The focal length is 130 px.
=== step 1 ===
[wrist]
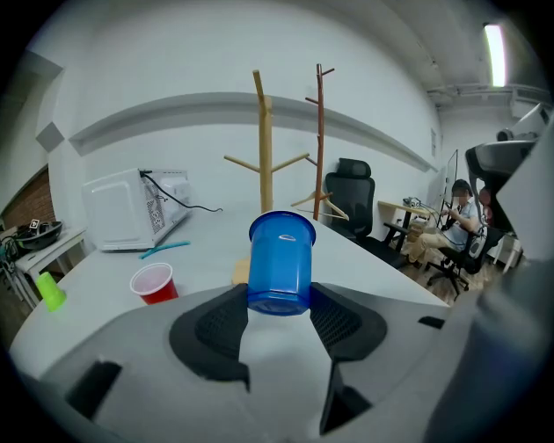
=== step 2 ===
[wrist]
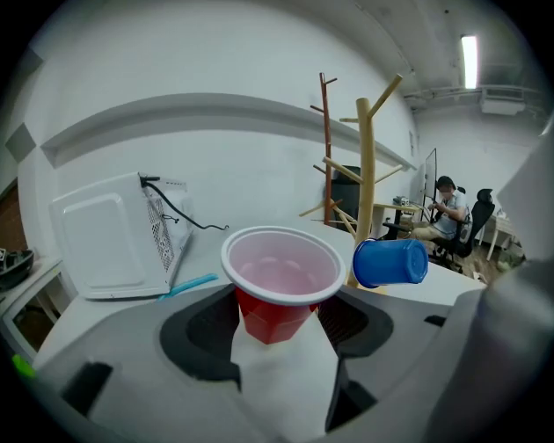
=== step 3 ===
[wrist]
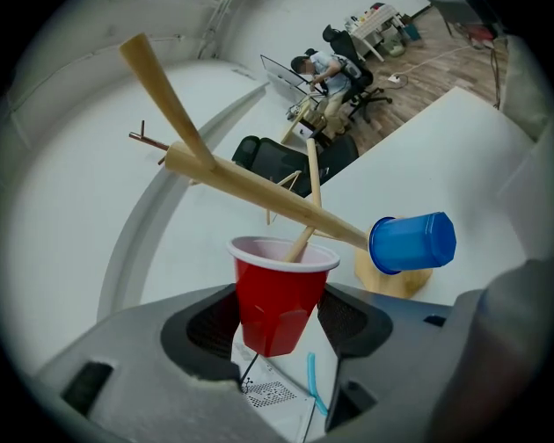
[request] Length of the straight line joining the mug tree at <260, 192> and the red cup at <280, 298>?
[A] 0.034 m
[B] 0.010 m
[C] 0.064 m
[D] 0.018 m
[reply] C
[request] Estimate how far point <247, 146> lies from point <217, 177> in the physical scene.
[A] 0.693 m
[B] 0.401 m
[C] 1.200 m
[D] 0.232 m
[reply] C
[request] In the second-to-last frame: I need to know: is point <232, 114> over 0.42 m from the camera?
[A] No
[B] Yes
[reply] B
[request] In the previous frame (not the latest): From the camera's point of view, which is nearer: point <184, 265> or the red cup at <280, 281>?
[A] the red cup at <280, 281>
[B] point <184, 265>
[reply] A
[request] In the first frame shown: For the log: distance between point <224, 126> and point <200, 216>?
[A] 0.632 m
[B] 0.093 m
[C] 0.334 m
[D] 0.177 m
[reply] A
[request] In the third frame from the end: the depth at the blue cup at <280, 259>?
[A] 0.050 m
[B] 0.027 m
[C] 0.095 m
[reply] C
